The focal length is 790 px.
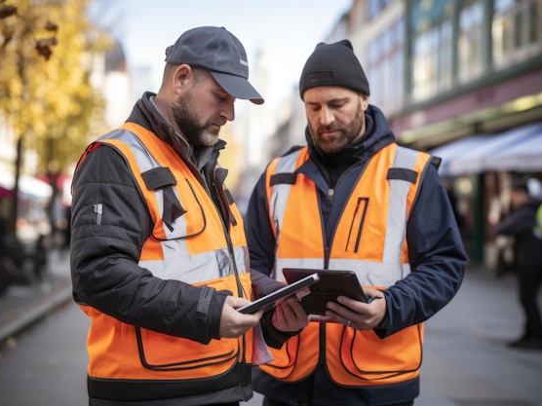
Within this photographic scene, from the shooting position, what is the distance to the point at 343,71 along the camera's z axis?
325 centimetres

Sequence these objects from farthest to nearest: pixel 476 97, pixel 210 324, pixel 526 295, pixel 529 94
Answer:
pixel 476 97 → pixel 529 94 → pixel 526 295 → pixel 210 324

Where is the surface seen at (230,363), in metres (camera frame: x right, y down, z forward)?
(-0.13, 0.50, 2.47)

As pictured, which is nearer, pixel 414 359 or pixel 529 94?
pixel 414 359

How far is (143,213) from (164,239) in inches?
4.0

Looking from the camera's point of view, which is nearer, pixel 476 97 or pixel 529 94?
pixel 529 94

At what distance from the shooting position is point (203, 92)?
2544 millimetres

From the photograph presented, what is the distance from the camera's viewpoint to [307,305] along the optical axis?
2792 millimetres

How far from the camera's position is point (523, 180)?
10160 millimetres

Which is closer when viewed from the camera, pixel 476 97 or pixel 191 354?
pixel 191 354

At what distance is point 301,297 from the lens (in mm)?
2726

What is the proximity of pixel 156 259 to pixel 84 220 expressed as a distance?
0.24 meters

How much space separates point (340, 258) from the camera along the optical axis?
3073mm

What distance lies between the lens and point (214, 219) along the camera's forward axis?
99.2 inches

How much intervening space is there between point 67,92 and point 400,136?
15234 mm

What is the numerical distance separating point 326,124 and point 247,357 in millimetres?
1085

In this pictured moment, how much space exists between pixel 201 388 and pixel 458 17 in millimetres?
22603

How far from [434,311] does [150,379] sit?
118 cm

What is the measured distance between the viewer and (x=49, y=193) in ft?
97.2

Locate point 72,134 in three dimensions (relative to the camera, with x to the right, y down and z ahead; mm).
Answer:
(-6203, -2134, 24742)

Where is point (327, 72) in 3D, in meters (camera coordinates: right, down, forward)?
(0.23, -0.54, 3.25)

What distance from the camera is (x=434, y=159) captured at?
322 centimetres

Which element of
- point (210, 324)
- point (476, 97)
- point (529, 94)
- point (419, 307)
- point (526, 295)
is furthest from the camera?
point (476, 97)
